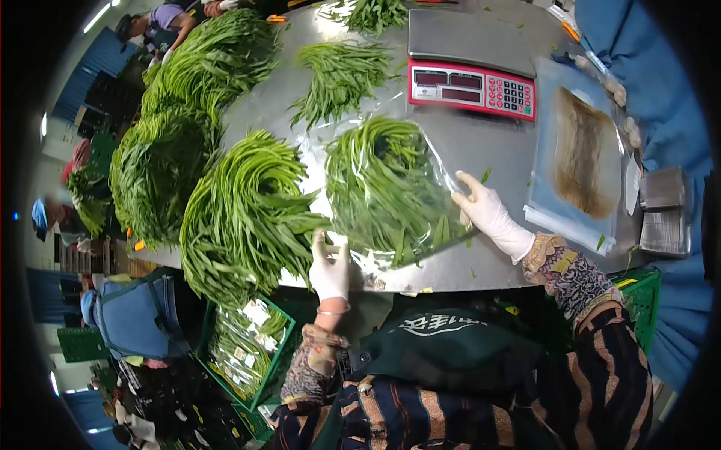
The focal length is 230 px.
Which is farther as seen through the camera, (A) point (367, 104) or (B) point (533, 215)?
(A) point (367, 104)

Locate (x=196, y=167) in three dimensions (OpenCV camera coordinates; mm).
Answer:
(-540, -192, 559)

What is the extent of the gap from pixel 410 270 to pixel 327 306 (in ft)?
0.55

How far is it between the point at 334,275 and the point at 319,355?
142 millimetres

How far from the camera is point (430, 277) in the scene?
0.42 meters

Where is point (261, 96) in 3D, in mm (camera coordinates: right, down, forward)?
(-349, -435, 607)

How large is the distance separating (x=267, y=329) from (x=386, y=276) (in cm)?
57.2

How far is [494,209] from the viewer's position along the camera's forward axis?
31.4 cm

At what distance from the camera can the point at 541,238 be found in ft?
0.90

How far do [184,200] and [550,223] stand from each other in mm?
981

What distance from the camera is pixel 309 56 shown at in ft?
1.59

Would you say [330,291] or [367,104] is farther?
[367,104]

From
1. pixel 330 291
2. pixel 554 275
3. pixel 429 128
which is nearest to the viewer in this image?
pixel 554 275

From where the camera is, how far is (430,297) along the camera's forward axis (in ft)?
2.38

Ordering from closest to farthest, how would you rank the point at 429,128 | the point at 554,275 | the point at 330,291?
the point at 554,275 < the point at 330,291 < the point at 429,128

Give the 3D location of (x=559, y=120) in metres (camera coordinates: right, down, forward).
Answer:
(0.451, -0.253, 0.351)

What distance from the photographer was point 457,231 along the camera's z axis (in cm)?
38.2

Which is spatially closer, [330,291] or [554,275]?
[554,275]

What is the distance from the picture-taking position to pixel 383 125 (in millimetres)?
401

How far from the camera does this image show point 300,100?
538mm

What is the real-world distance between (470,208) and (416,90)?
0.28m

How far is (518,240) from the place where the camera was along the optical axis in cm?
29.6

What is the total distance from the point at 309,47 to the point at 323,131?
0.30 m
